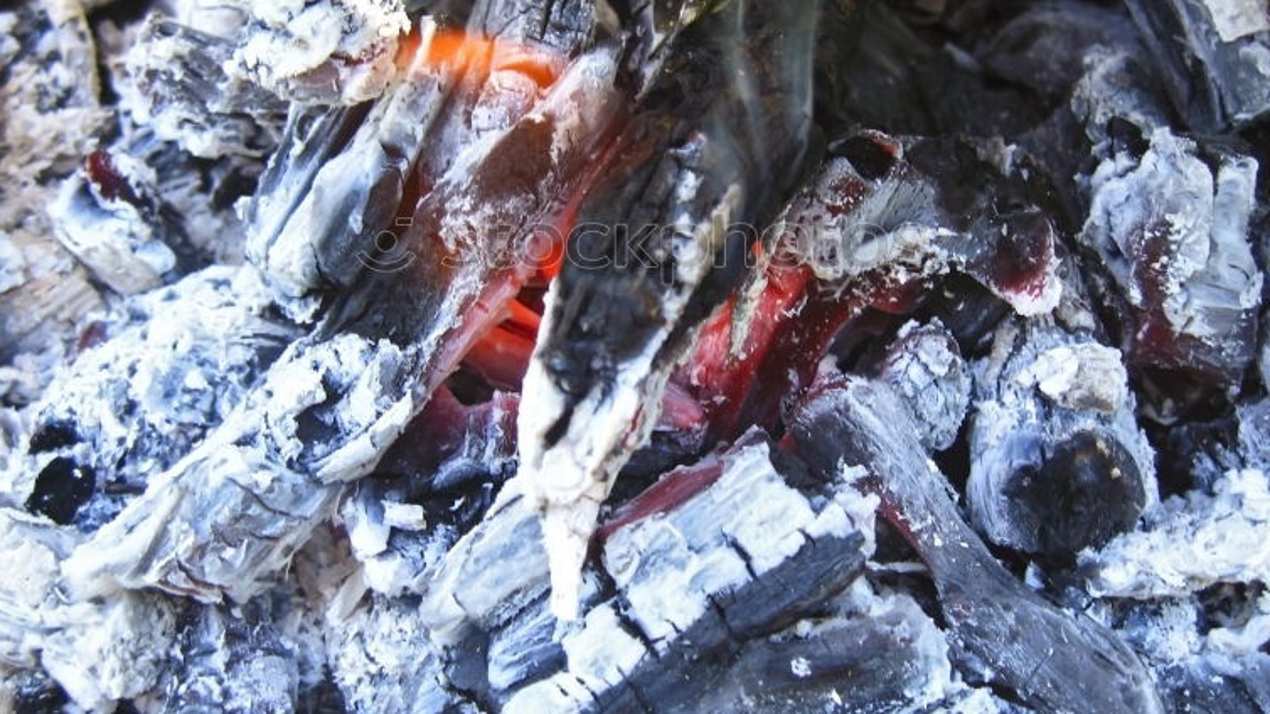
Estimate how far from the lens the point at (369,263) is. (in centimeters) 31.4 cm.
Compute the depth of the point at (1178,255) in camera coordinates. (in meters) 0.298 m.
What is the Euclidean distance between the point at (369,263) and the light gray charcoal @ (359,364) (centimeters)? 2.1 cm.
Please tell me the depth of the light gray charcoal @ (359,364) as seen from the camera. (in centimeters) 30.4 cm.
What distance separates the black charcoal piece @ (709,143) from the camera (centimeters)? 28.8 cm.
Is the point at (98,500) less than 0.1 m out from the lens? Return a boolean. False
